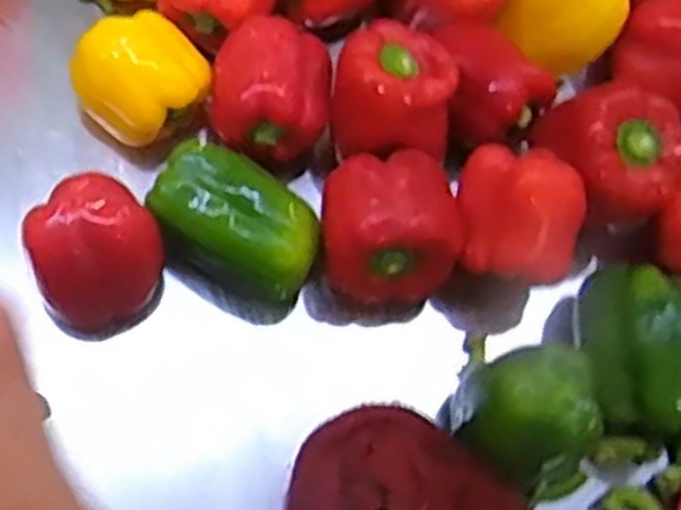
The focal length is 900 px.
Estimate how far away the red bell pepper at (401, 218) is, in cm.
57.4
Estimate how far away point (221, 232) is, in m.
0.55
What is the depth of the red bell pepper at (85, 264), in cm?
56.2
